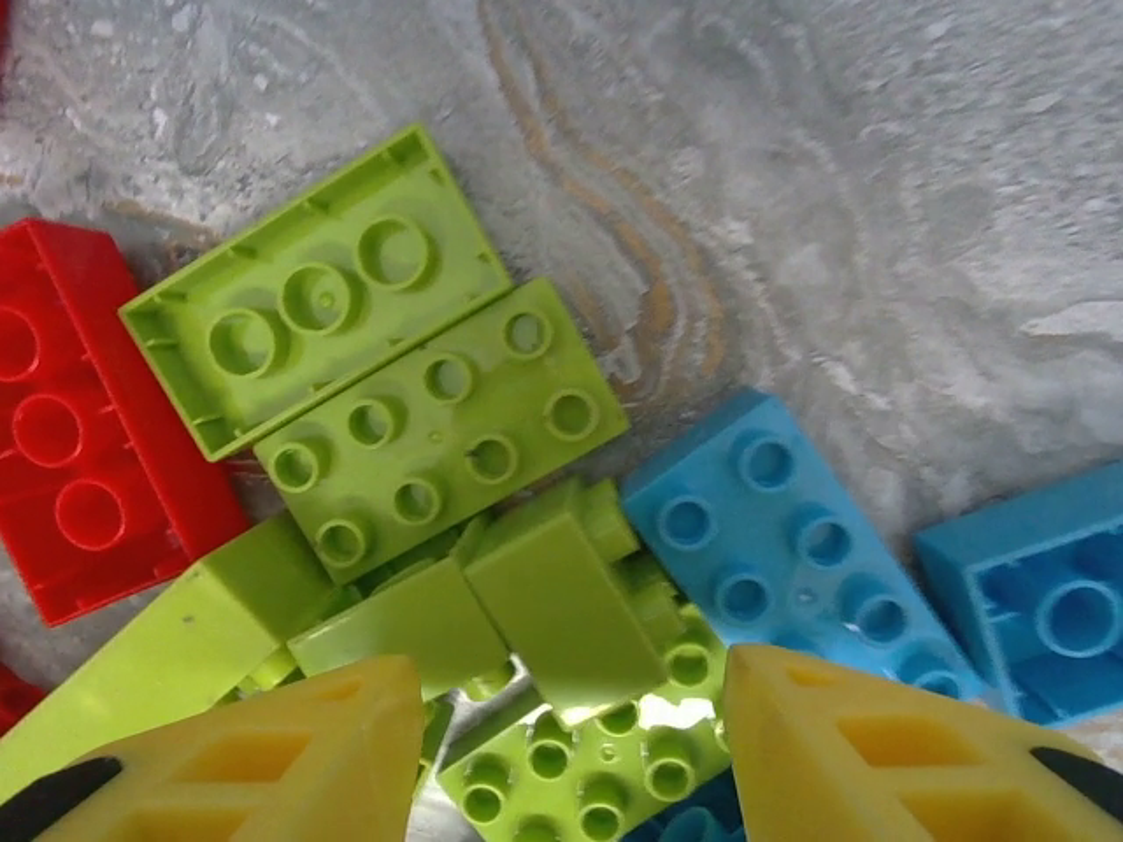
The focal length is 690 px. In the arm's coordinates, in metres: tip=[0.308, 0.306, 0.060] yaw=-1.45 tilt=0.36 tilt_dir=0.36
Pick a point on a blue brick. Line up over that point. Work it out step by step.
Blue brick: at (739, 507)
Where the gripper would land: (578, 644)
Gap right in the image ≈ 0.026 m
Gap up in the image ≈ 0.019 m
Image right, in the arm's axes = (cos(yaw), sin(yaw)) = (cos(-1.45), sin(-1.45)) = (0.121, -0.993)
Image up, in the arm's axes = (-sin(yaw), cos(yaw)) = (0.993, 0.121)
Move = gap right × image right + gap up × image up = 0.026 × (0.121, -0.993) + 0.019 × (0.993, 0.121) = (0.022, -0.024) m
Target = tip + move = (0.308, 0.306) + (0.022, -0.024) = (0.330, 0.282) m
Length of the move = √(0.022² + (-0.024)²) = 0.033 m
Already lined up (within 0.02 m)? 0.033 ≥ 0.02, so no
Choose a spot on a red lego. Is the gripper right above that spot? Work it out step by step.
Red lego: at (111, 495)
Where the gripper would land: (578, 644)
Gap right in the image ≈ -0.083 m
Gap up in the image ≈ 0.022 m
Image right, in the arm's axes = (cos(yaw), sin(yaw)) = (cos(-1.45), sin(-1.45)) = (0.121, -0.993)
Image up, in the arm's axes = (-sin(yaw), cos(yaw)) = (0.993, 0.121)
Move = gap right × image right + gap up × image up = -0.083 × (0.121, -0.993) + 0.022 × (0.993, 0.121) = (0.012, 0.085) m
Target = tip + move = (0.308, 0.306) + (0.012, 0.085) = (0.320, 0.391) m
Length of the move = √(0.012² + 0.085²) = 0.086 m
Lined up (within 0.02 m)? 0.086 ≥ 0.02, so no
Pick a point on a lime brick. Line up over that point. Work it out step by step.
Lime brick: at (379, 258)
Where the gripper would land: (578, 644)
Gap right in the image ≈ -0.035 m
Gap up in the image ≈ 0.063 m
Image right, in the arm's axes = (cos(yaw), sin(yaw)) = (cos(-1.45), sin(-1.45)) = (0.121, -0.993)
Image up, in the arm's axes = (-sin(yaw), cos(yaw)) = (0.993, 0.121)
Move = gap right × image right + gap up × image up = -0.035 × (0.121, -0.993) + 0.063 × (0.993, 0.121) = (0.058, 0.042) m
Target = tip + move = (0.308, 0.306) + (0.058, 0.042) = (0.366, 0.348) m
Length of the move = √(0.058² + 0.042²) = 0.072 m
Already lined up (within 0.02 m)? 0.072 ≥ 0.02, so no
